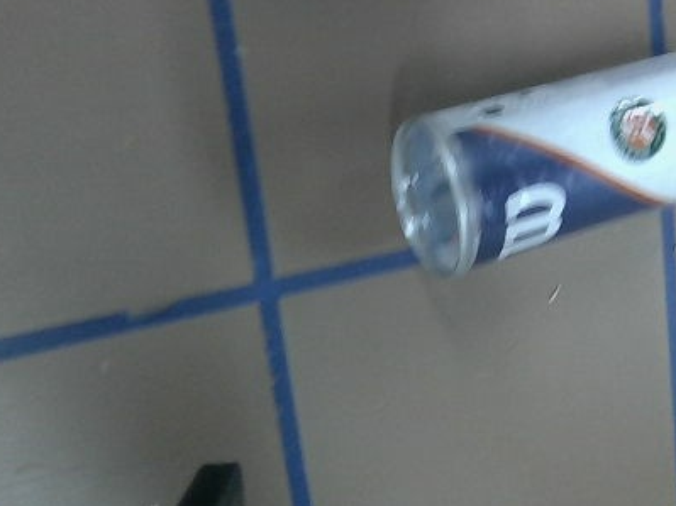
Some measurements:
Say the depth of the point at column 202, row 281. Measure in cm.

About 38.4 cm.

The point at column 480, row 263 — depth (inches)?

About 14.1 in.

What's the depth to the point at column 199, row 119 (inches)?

About 14.8 in.

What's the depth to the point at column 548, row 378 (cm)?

About 44.3 cm.

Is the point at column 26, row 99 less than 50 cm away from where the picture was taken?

Yes.

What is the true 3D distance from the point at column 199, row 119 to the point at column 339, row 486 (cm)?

About 19.9 cm.

